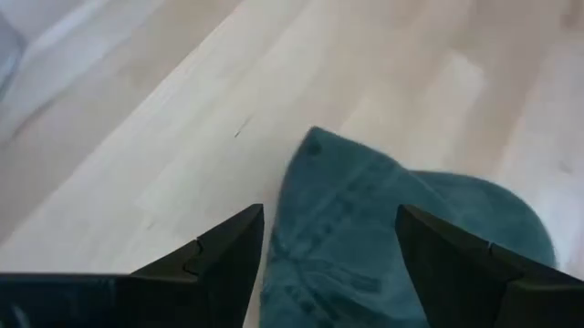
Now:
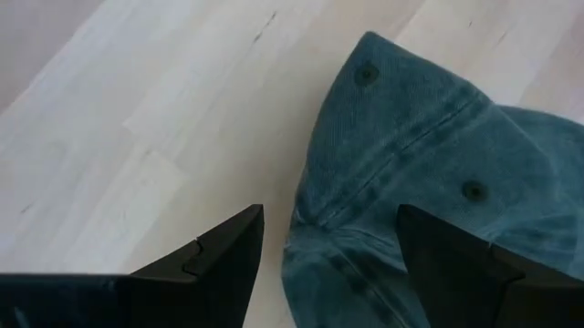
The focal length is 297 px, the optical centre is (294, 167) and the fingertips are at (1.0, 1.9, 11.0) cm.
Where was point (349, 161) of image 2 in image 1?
[308, 207]
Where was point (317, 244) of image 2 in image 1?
[289, 274]
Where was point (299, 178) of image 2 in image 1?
[272, 224]
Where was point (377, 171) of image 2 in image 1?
[329, 214]
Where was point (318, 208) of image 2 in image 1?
[288, 242]
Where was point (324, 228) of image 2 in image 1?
[295, 259]
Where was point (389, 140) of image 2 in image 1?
[335, 192]
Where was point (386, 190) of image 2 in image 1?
[338, 228]
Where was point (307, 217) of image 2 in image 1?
[281, 251]
